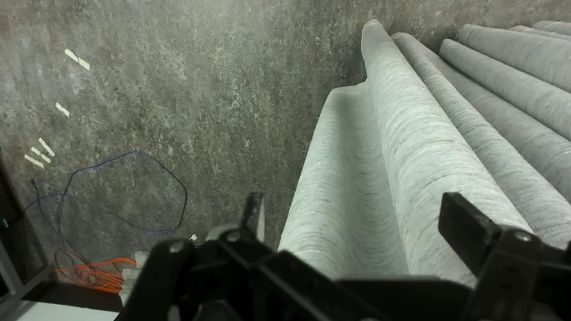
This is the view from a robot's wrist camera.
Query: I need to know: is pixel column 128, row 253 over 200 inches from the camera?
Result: No.
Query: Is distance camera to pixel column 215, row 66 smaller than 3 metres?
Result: Yes.
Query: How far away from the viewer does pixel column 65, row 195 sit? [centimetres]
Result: 187.0
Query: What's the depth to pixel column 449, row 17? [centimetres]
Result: 111.4
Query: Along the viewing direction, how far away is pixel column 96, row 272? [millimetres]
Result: 2068
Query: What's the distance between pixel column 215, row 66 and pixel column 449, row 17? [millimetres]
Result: 892
